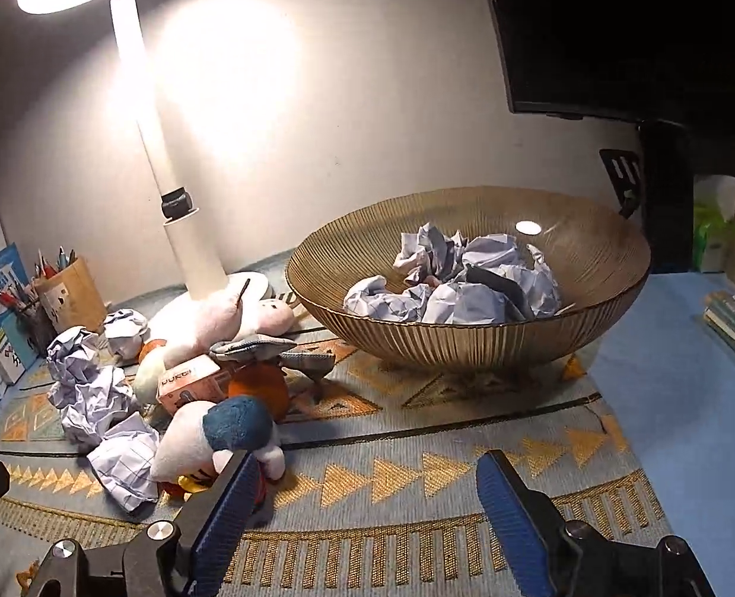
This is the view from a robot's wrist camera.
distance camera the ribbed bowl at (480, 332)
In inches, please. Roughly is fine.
6 in.
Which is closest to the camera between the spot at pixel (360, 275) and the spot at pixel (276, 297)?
The spot at pixel (360, 275).
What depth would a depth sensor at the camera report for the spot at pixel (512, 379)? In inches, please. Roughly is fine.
9 in.
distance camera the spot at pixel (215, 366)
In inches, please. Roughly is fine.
9 in.
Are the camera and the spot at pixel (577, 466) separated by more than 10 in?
No.
